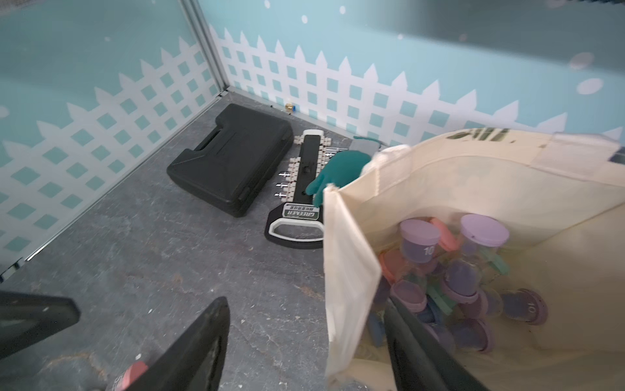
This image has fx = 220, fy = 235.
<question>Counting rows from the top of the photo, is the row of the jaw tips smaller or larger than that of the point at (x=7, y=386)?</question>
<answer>smaller</answer>
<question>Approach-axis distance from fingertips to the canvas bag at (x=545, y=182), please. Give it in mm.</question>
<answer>124</answer>
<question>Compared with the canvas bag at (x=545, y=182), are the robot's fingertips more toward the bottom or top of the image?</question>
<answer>bottom</answer>
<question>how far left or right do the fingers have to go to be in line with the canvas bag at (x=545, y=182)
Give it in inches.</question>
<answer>right by 8.7</answer>
